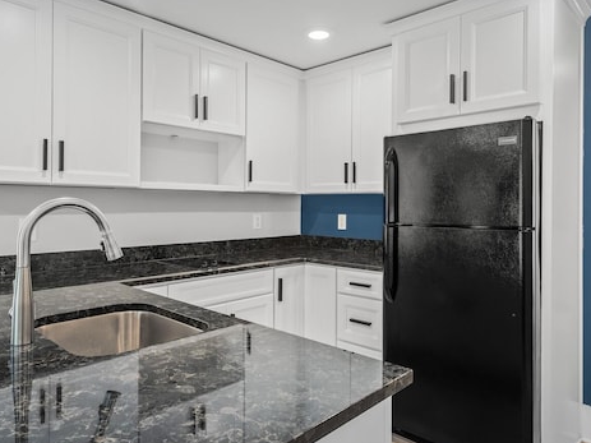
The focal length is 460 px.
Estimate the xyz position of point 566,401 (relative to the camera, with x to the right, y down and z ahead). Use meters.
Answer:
(1.31, 0.87, 2.26)

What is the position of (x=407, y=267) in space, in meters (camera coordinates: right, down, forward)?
(0.57, 0.23, 2.34)

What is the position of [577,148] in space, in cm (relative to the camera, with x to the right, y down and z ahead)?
(145, -37, 235)

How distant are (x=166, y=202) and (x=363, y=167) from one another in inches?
52.7

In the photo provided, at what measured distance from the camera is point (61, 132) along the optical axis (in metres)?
2.25

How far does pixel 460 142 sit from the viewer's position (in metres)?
2.10

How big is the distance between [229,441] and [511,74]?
2072mm

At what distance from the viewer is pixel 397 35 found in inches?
101

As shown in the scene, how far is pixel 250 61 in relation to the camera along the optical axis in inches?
124

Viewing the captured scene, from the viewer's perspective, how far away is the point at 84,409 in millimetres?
776

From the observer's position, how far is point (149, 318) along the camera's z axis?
1558 mm

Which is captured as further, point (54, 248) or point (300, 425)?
point (54, 248)

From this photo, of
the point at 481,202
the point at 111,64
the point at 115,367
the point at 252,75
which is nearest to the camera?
the point at 115,367

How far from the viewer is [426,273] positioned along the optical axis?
226 centimetres

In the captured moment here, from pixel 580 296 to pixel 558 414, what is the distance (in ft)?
1.98

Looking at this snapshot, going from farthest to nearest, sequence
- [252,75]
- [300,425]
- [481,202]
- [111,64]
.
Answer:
[252,75] > [111,64] > [481,202] > [300,425]

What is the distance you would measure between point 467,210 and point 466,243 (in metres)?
0.15

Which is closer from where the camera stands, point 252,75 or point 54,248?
point 54,248

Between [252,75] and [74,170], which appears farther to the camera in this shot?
[252,75]

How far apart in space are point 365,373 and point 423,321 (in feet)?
4.65

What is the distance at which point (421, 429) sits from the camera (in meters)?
2.33

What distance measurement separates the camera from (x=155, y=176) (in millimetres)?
2994

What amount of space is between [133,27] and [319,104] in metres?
1.43
